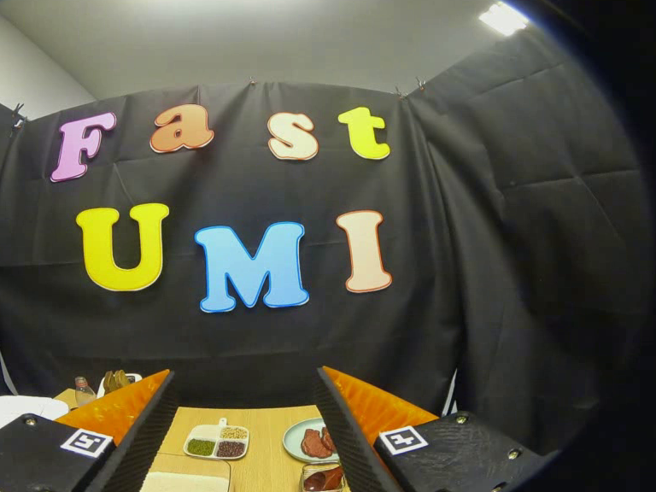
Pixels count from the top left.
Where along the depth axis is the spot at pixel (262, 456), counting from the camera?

about 45.7 centimetres

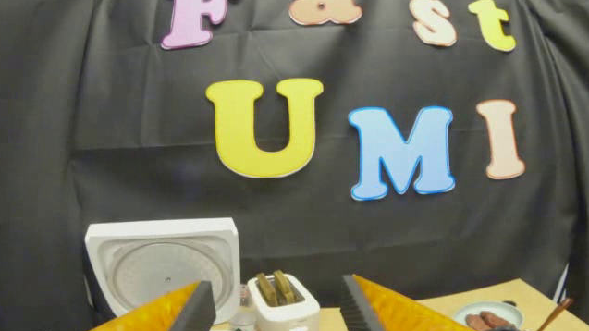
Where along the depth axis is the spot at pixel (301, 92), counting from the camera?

about 91.3 centimetres

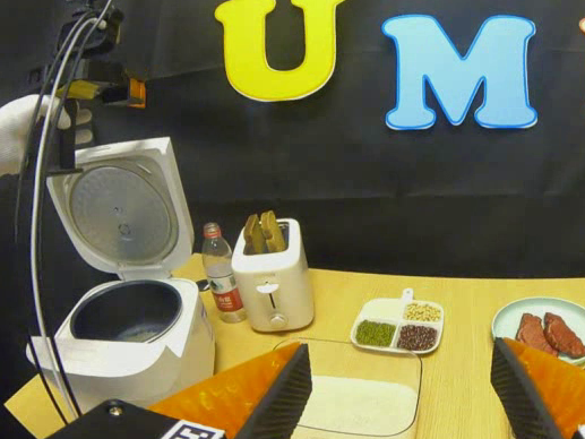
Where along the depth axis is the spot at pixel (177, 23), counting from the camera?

about 85.7 centimetres

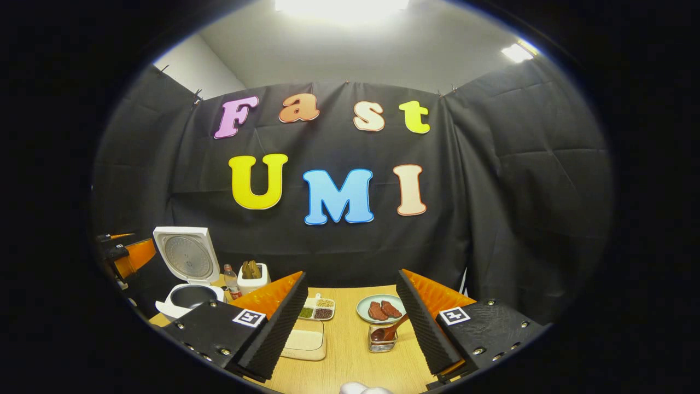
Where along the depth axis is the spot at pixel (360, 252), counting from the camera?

about 86.9 centimetres

